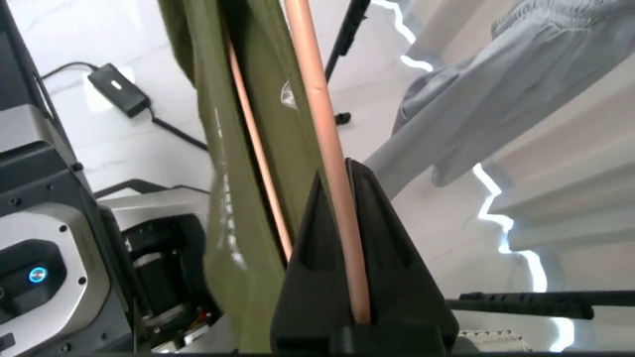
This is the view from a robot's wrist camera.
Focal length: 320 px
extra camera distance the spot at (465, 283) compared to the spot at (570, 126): 18.0 cm
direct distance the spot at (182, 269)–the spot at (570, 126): 130.5 cm
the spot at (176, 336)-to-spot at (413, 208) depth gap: 48.7 cm
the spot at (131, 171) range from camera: 110.0 cm
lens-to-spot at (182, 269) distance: 86.6 cm
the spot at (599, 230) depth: 101.1 cm
